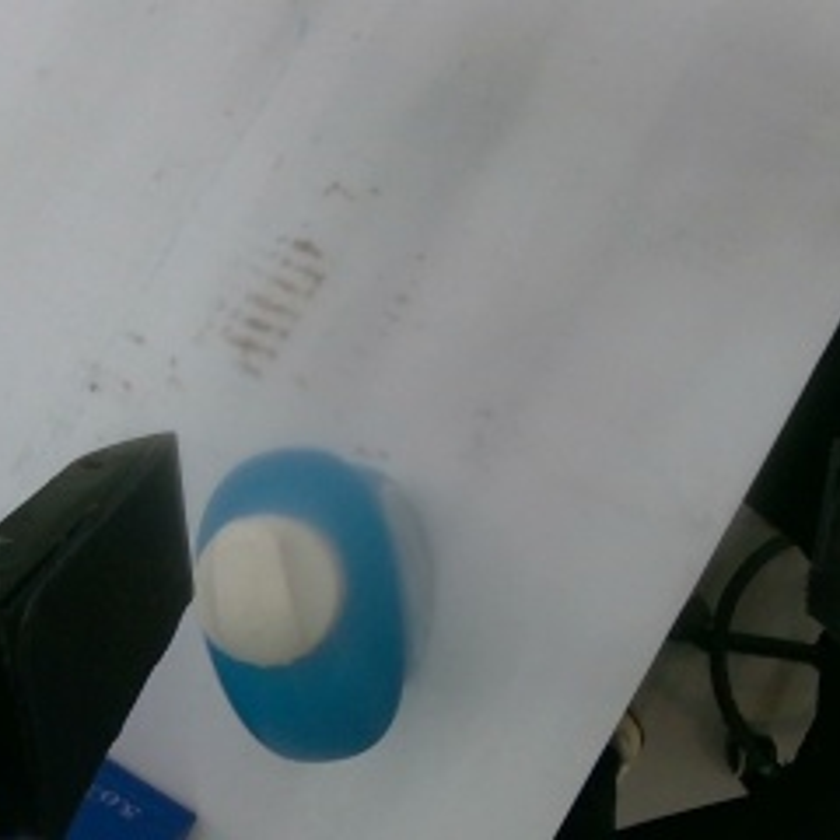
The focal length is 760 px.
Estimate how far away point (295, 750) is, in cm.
19.6
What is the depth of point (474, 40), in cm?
38.5
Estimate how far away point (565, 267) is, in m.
0.366
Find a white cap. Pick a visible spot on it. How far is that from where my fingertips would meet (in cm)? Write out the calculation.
Where the fingertips would meet: at (489, 464), depth ≈ 11.2 cm
White cap: at (267, 575), depth ≈ 15.9 cm
Forward = object depth - fingertip depth = 15.9 - 11.2 = 4.7 cm
Right of the fingertips ≈ -4.2 cm
Down from the fingertips ≈ 2.6 cm
Total distance = √(forward² + right² + down²) = √(4.7² + (-4.2)² + 2.6²) = 6.8 cm
